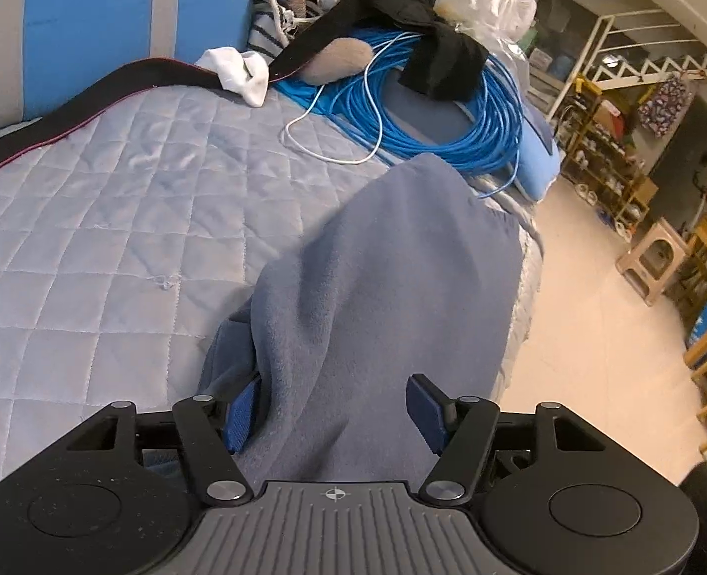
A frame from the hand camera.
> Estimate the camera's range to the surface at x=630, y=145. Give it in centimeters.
255.7 centimeters
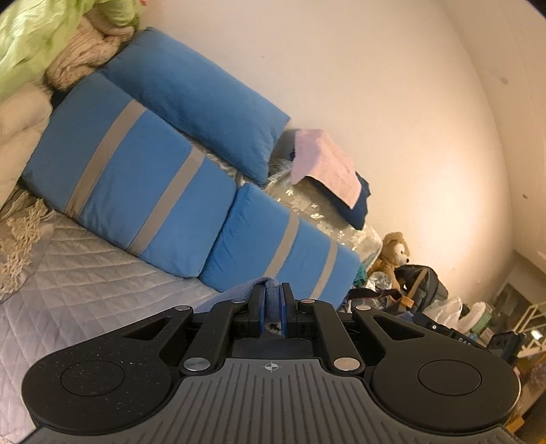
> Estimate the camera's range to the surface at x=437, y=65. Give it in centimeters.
100.7 centimeters
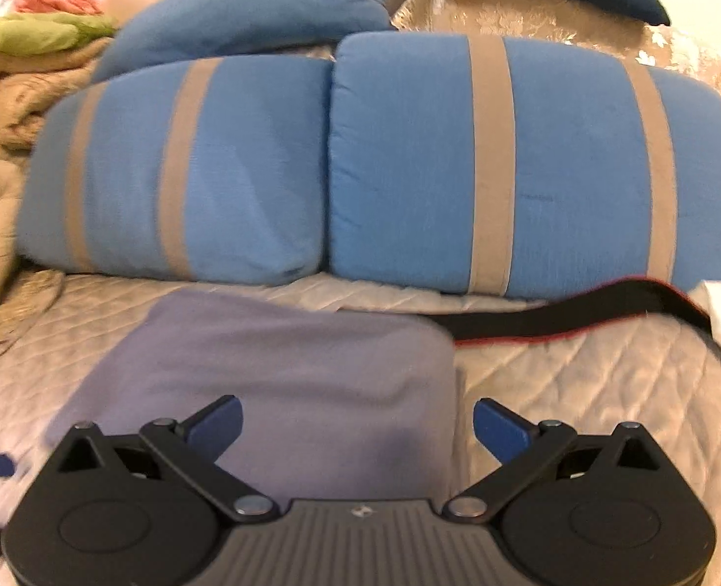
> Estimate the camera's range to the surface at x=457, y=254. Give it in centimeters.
37.8 centimeters
